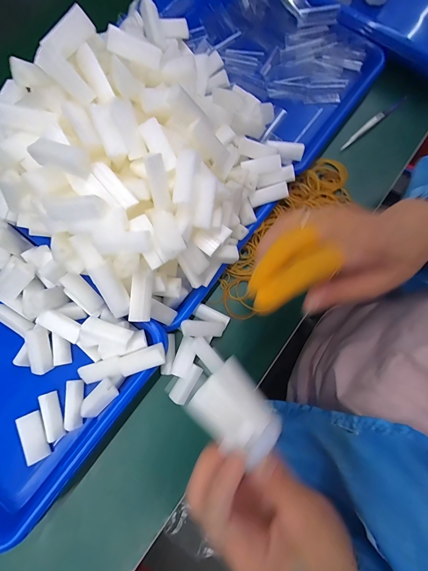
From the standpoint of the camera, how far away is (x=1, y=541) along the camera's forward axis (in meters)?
0.248

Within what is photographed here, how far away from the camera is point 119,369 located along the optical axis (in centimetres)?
27.4

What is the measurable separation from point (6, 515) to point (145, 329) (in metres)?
0.221

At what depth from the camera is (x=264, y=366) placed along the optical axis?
0.322m

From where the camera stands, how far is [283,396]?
41.7 centimetres

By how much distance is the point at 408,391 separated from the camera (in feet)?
0.776

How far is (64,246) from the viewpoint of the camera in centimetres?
24.1

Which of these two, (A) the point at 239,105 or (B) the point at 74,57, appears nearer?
(B) the point at 74,57

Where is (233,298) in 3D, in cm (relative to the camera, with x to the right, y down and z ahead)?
(2.4, 1.5, 34.0)

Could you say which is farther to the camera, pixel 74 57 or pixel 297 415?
pixel 297 415

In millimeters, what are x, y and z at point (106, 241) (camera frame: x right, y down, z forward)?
(-87, -36, 223)

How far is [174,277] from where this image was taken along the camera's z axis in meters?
0.293

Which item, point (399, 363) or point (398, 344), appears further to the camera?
point (398, 344)

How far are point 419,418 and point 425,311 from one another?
0.108 meters

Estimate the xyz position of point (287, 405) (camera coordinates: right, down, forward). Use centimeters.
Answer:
(9.2, 14.9, 34.2)

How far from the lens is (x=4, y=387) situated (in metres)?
0.311

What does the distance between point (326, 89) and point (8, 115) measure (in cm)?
39.0

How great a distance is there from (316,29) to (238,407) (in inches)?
19.90

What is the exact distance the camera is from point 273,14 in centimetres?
41.0

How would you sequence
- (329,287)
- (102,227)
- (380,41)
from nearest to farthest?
(329,287) < (102,227) < (380,41)

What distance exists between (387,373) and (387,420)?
0.147 ft

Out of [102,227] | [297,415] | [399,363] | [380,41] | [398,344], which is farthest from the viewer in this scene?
[380,41]

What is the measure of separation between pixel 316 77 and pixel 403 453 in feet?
1.494
